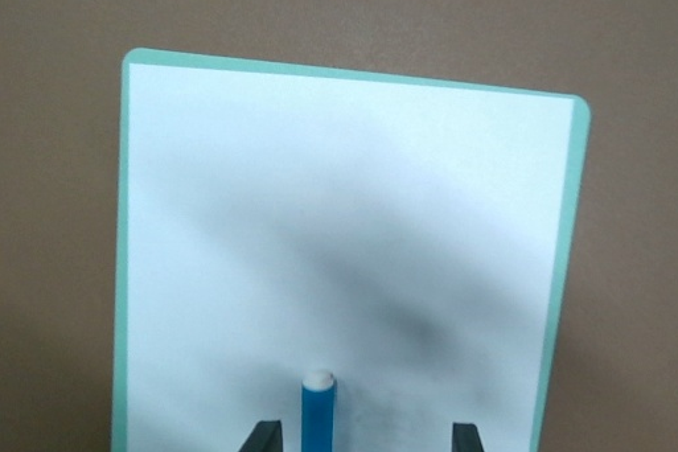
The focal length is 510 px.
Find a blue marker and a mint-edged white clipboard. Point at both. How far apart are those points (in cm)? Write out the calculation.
Blue marker: at (319, 385), depth ≈ 25.0 cm
Mint-edged white clipboard: at (364, 226), depth ≈ 24.9 cm
Offset across the image ≈ 8.1 cm
Depth offset = 25.0 - 24.9 = 0.1 cm
Straight-line distance = sqrt(offset across the image^2 + depth offset^2) = sqrt(8.1^2 + 0.1^2) = 8.1 cm
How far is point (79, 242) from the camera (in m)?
0.255
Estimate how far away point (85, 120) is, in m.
0.247
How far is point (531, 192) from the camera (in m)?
0.246
